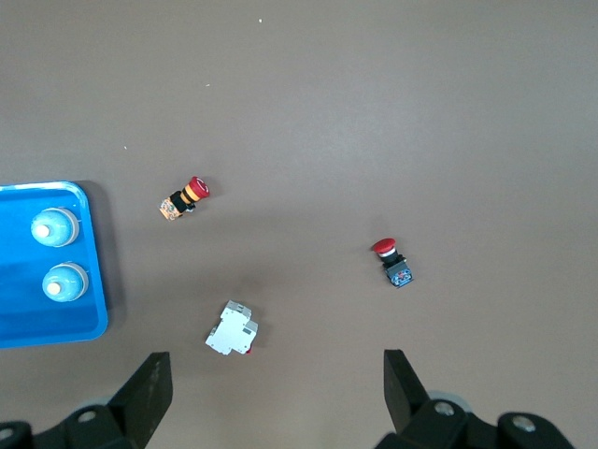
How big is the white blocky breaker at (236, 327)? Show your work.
Actual size ≈ 8.5 cm
Edges: (222, 354), (247, 308)
Apparent size = √((247 - 222)² + (354 - 308)²) = 52 px
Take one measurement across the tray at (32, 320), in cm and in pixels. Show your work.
Actual size ≈ 26.5 cm
Edges: (53, 181), (53, 342)
Apparent size = 342 - 181 = 161 px
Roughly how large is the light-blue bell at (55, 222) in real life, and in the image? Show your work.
Actual size ≈ 6.1 cm
Edges: (55, 208), (55, 246)
Apparent size = 246 - 208 = 38 px
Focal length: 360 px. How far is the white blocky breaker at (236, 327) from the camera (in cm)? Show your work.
Depth = focal length · actual size / apparent size = 360 · 8.5 / 52 = 58.8 cm
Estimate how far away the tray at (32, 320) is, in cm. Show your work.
Depth = focal length · actual size / apparent size = 360 · 26.5 / 161 = 59.3 cm
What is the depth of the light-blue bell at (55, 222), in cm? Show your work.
Depth = focal length · actual size / apparent size = 360 · 6.1 / 38 = 57.8 cm
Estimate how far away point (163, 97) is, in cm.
57.2
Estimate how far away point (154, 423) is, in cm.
13.3
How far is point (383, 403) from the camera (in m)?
0.659
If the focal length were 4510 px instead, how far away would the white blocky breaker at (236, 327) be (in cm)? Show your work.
Depth = focal length · actual size / apparent size = 4510 · 8.5 / 52 = 737.2 cm
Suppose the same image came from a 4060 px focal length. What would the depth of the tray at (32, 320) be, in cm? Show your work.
Depth = focal length · actual size / apparent size = 4060 · 26.5 / 161 = 668.3 cm
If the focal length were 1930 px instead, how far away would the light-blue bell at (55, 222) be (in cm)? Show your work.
Depth = focal length · actual size / apparent size = 1930 · 6.1 / 38 = 309.8 cm
